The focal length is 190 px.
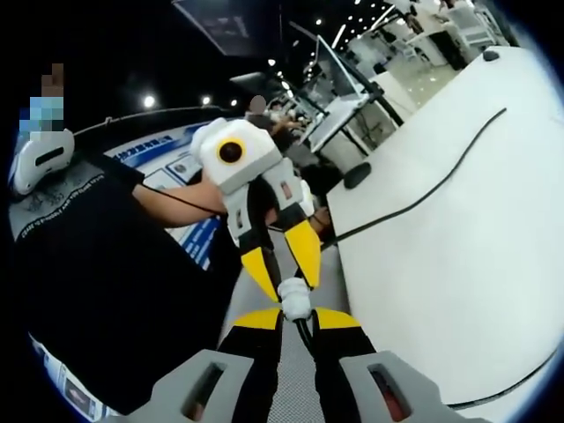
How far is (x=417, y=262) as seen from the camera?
0.711ft

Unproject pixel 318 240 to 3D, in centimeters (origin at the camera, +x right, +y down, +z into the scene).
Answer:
(2.1, 1.6, 13.6)

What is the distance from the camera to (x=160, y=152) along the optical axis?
1.524 meters

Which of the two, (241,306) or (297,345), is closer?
(297,345)

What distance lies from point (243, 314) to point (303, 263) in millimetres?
188

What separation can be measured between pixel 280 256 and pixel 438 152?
397 mm

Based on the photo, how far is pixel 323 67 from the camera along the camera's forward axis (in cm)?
55.9

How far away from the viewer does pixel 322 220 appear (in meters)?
0.767

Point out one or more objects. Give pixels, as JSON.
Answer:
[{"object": "black cable", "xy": [304, 334]}]

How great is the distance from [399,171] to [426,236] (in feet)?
0.670

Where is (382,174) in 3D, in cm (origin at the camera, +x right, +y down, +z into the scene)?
(23.3, -11.3, 42.1)

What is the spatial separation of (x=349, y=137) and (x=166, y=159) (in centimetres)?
177.7

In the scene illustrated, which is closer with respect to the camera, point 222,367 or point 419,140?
point 222,367

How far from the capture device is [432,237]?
0.216m

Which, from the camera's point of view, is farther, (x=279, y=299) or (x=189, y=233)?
(x=189, y=233)

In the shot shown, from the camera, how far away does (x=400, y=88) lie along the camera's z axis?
4.263 ft

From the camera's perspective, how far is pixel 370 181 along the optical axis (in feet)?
1.467

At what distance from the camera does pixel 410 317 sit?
17.4 centimetres
